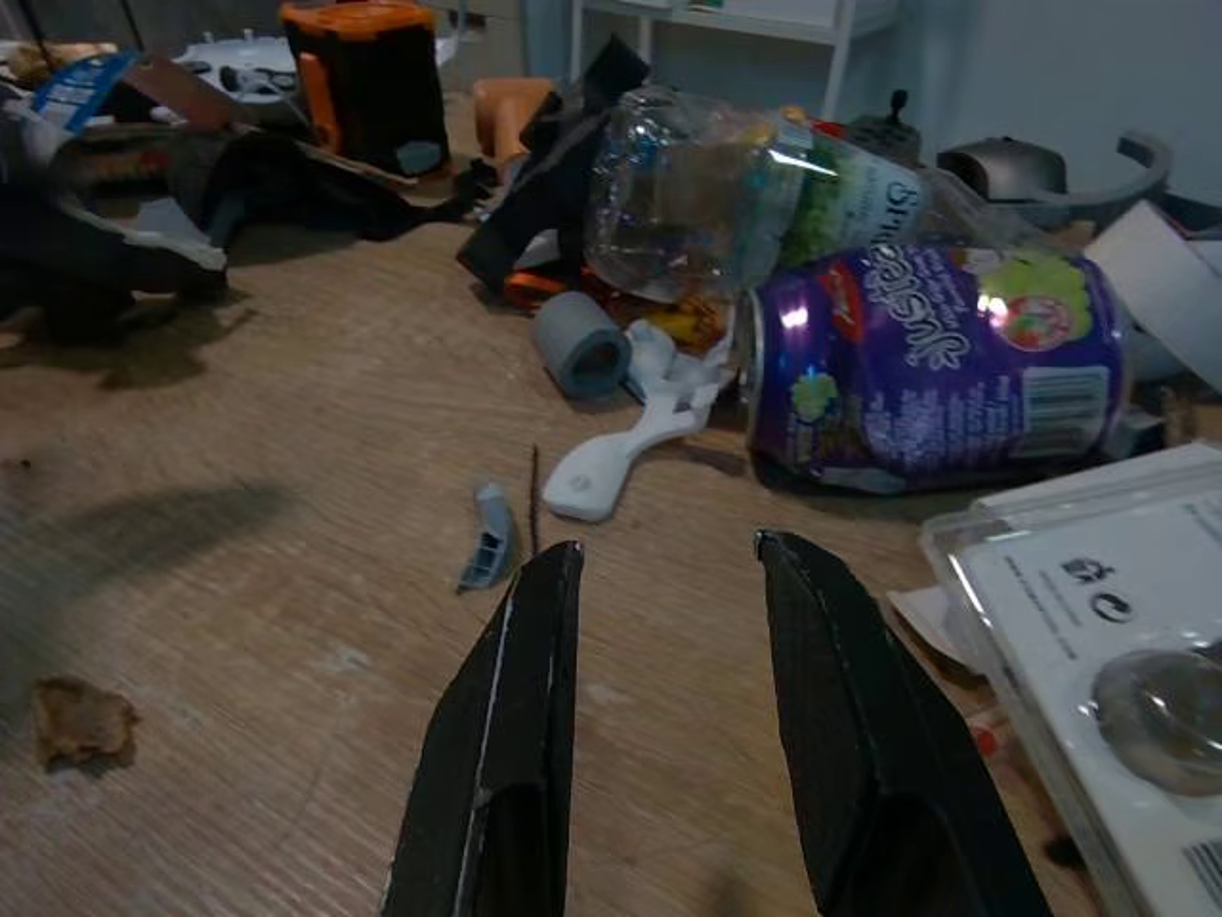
From where this photo was taken, how far away is the can (inches)?
8.5
Set the gripper width for the can: how wide is it (inches)?
4.0
